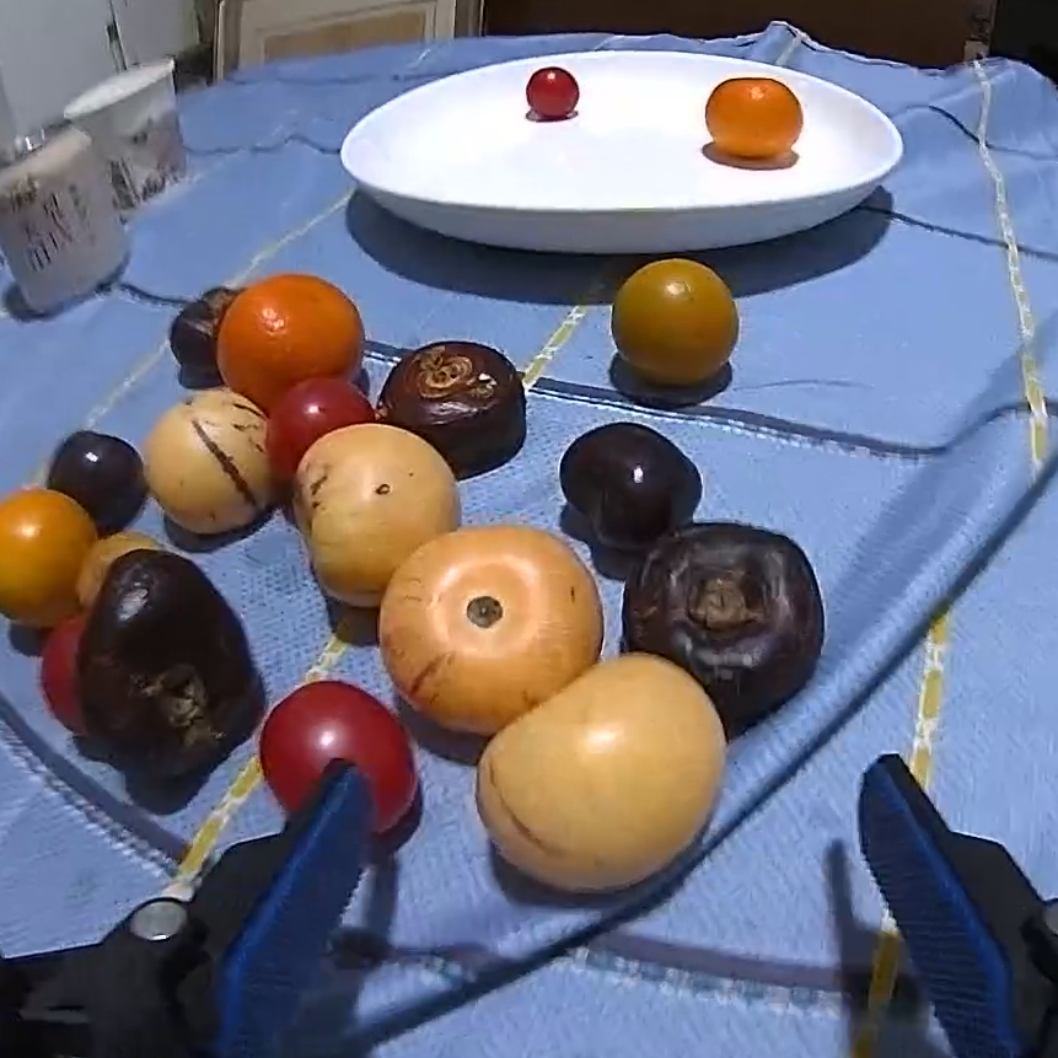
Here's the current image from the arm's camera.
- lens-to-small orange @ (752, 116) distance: 29.8 cm
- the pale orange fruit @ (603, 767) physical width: 4.1 cm
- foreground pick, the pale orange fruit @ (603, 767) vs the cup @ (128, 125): the pale orange fruit
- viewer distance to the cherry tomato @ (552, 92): 35.3 cm
